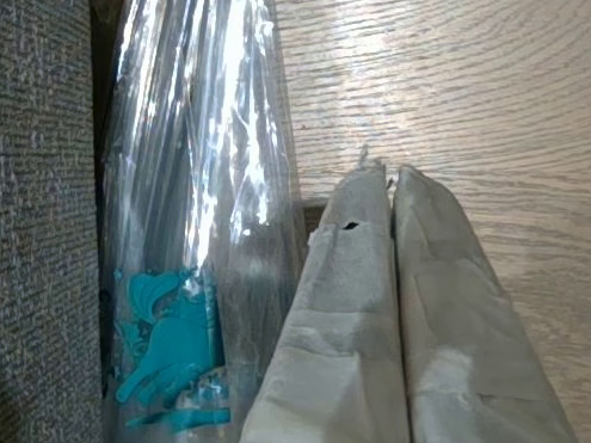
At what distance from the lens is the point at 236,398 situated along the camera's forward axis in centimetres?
46.3

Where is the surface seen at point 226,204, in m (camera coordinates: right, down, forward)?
(-0.043, -0.011, 0.481)

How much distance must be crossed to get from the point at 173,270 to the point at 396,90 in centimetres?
19.8

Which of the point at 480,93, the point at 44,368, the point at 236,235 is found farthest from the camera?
the point at 480,93

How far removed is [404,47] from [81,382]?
303 millimetres

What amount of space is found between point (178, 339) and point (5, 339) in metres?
0.16

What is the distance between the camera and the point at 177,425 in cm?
46.3

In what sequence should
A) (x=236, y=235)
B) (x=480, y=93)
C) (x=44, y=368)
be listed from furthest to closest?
1. (x=480, y=93)
2. (x=236, y=235)
3. (x=44, y=368)

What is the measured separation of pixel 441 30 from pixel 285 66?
0.11 m

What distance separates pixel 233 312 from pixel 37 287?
0.15 meters

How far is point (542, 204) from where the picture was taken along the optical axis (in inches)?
21.07

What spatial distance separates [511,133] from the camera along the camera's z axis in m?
0.53

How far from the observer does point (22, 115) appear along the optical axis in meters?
0.33

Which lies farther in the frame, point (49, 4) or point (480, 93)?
point (480, 93)

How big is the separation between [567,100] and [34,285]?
14.69 inches

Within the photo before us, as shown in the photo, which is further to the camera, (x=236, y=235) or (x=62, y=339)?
(x=236, y=235)

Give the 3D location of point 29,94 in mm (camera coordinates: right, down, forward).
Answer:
(-115, -55, 335)

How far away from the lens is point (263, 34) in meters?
0.51

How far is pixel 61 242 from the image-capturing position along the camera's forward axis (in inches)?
14.77

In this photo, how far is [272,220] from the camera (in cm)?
50.1

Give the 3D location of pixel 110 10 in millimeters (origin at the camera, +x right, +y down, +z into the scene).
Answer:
(-127, -145, 531)

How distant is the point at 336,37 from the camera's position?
1.742 ft
